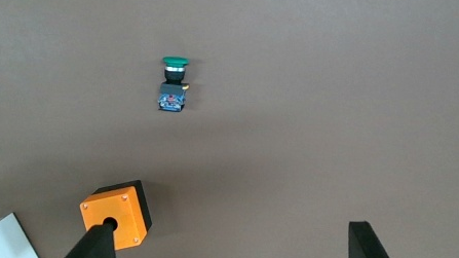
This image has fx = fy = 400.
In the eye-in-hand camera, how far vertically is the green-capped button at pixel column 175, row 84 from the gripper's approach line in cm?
1.0 cm up
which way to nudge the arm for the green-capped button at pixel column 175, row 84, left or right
left
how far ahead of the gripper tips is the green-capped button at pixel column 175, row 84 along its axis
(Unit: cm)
43.0 cm
